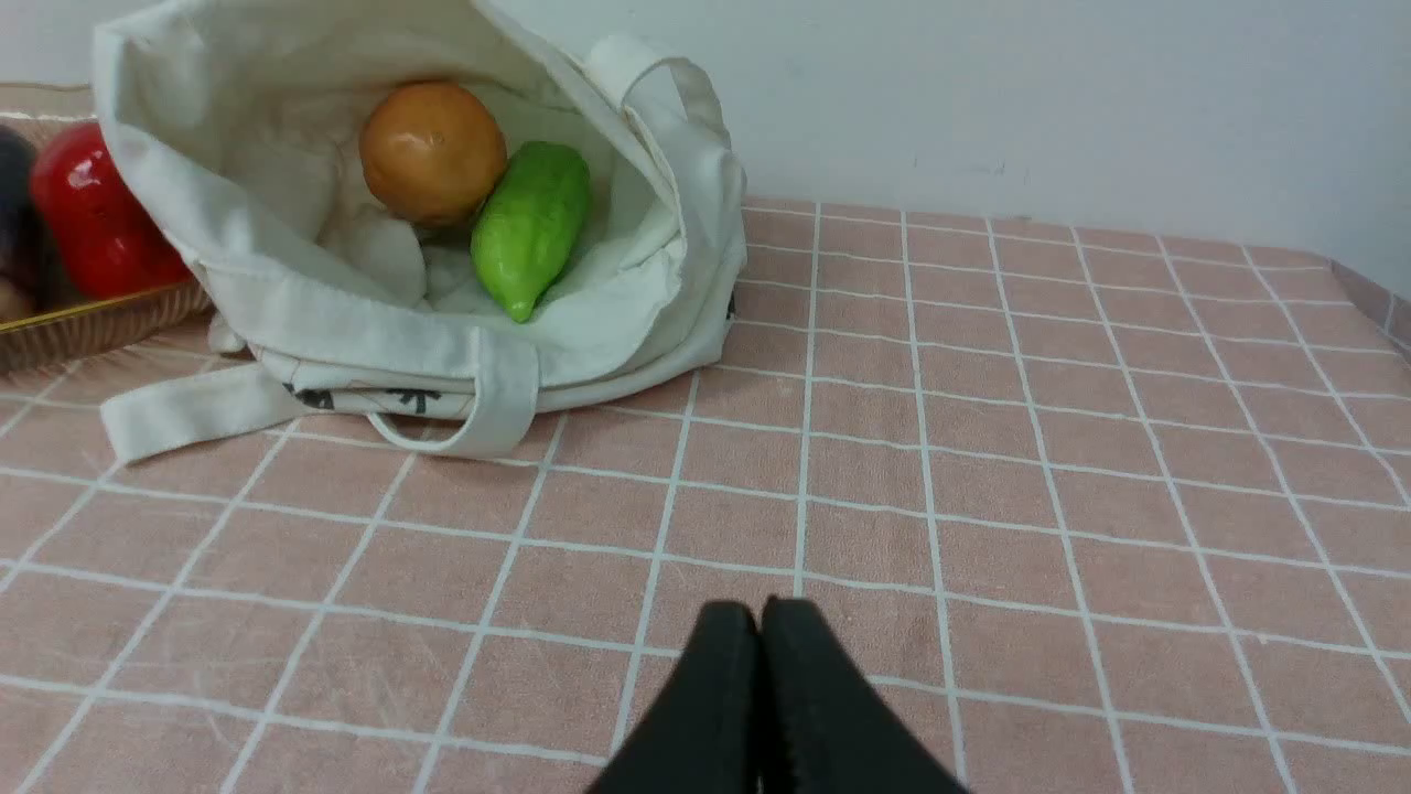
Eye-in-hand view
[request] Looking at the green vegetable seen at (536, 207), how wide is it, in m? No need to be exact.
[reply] 0.04 metres
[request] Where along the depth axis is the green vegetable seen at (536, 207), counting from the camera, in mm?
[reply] 397 millimetres
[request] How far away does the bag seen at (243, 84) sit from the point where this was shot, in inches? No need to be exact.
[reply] 14 inches
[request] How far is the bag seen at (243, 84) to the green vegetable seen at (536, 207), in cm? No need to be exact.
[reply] 11 centimetres
